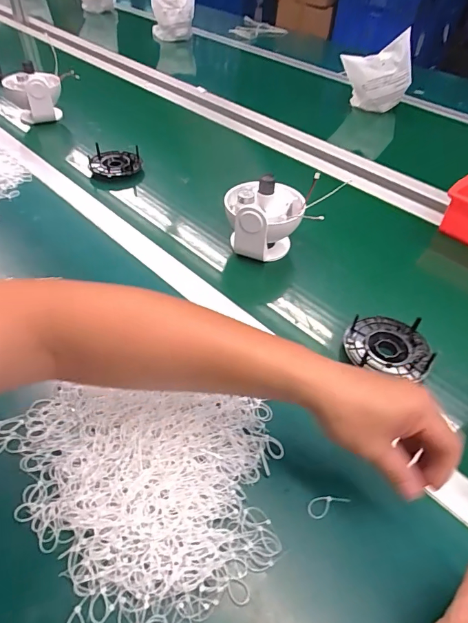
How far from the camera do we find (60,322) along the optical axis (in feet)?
1.01

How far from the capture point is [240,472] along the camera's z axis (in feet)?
1.27

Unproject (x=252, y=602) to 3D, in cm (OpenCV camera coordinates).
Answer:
(1.5, 23.0, 32.6)

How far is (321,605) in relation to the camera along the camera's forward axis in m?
0.33

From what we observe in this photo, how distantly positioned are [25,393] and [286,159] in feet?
2.37

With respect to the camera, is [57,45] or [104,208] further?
[57,45]

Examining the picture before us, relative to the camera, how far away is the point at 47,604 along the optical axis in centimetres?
31.9

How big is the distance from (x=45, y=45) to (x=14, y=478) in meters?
1.66

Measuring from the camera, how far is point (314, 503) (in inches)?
14.90

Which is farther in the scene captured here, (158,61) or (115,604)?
(158,61)

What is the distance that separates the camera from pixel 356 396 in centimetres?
30.6

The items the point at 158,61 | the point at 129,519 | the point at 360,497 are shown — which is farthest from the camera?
the point at 158,61

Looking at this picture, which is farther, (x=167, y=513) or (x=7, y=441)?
(x=7, y=441)

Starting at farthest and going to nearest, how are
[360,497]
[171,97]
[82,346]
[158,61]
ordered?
[158,61]
[171,97]
[360,497]
[82,346]

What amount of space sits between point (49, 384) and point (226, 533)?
0.26 metres

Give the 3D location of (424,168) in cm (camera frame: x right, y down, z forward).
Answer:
(52.6, -39.5, 113.6)

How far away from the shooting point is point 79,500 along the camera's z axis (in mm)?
357

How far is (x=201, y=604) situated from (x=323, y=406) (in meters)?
0.18

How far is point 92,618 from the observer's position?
1.025 ft

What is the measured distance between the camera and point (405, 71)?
3.295 ft

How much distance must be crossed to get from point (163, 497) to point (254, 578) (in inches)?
3.88

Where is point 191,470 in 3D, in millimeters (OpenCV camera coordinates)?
(-38, 144, 372)

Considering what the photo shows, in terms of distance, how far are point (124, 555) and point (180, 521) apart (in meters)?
0.05
